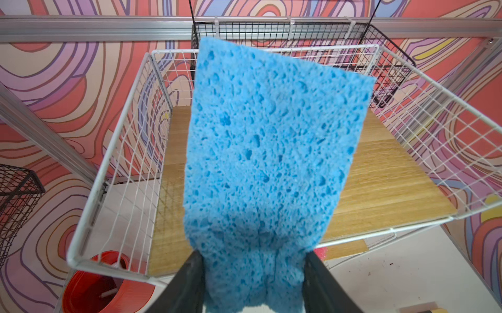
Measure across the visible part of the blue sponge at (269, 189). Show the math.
Real size ≈ 6.5 cm
Edge pixels: (185, 169), (336, 205)
Size in the image = √((336 - 185)² + (205 - 169)²) = 155 px
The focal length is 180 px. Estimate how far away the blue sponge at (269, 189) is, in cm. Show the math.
Depth = focal length · real size / size in the image = 180 · 6.5 / 155 = 7.5 cm
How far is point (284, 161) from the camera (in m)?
0.074
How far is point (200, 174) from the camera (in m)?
0.075
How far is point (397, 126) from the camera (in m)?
0.712
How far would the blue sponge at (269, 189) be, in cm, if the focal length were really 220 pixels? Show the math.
Depth = focal length · real size / size in the image = 220 · 6.5 / 155 = 9.2 cm
